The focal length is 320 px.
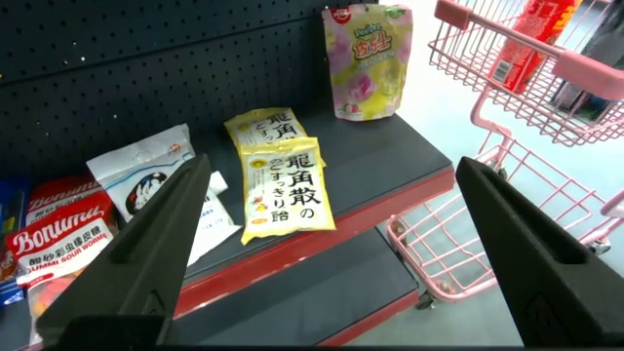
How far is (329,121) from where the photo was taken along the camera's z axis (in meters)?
0.633

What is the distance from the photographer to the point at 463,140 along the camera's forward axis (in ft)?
4.689

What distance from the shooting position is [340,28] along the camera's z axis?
0.549m

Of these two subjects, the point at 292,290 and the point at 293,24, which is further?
the point at 292,290

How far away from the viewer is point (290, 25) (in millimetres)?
561

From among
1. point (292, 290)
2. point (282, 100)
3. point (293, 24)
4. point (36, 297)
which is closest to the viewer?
point (36, 297)

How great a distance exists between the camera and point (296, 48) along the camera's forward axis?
595 millimetres

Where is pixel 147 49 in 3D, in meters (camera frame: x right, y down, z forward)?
(-0.251, -0.205, 0.485)

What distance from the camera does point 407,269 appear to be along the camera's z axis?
0.845m

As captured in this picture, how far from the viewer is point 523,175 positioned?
1.306 metres

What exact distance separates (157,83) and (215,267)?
1.049 ft

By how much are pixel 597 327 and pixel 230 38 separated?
57.2 centimetres

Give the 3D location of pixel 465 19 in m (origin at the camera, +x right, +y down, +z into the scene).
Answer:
(0.234, -0.248, 0.481)

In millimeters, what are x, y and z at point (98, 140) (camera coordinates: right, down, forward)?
(-360, -71, 538)

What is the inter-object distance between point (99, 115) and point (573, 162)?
1713 millimetres

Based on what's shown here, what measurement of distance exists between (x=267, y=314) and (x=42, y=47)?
25.88 inches

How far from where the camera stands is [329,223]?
0.451 metres

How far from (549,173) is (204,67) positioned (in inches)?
55.45

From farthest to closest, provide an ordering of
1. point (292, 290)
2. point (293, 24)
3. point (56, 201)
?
point (292, 290), point (293, 24), point (56, 201)

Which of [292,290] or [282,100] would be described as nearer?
[282,100]

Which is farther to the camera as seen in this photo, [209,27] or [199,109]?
[199,109]

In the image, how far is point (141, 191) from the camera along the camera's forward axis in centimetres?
44.9

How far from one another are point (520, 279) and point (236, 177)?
47.2cm
